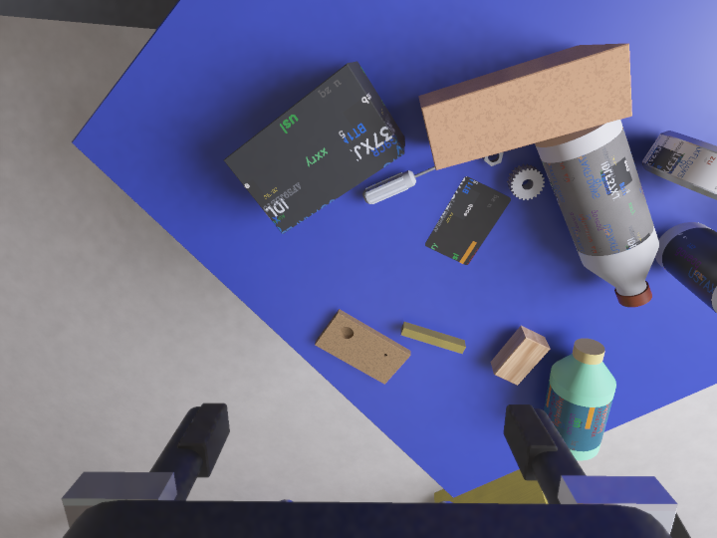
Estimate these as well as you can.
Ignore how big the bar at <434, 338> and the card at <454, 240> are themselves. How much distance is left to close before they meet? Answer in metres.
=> Approx. 0.09 m.
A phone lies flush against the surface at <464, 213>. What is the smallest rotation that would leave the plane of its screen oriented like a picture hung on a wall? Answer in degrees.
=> Approx. 90°.
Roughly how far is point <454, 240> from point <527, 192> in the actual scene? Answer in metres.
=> Approx. 0.09 m.
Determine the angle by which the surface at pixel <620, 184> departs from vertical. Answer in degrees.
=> Approx. 70°.
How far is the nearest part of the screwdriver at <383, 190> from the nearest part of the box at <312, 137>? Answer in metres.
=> Approx. 0.02 m.
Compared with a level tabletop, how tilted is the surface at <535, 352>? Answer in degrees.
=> Approx. 0°.
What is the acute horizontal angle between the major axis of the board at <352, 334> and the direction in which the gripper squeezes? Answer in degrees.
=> Approx. 32°.
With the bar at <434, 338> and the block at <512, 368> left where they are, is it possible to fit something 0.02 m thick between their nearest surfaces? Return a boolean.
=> True
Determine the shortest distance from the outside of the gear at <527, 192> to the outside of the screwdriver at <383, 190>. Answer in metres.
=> Approx. 0.06 m.
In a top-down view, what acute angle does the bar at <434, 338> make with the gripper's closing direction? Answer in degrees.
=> Approx. 17°.
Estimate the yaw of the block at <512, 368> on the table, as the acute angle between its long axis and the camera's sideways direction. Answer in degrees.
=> Approx. 64°.
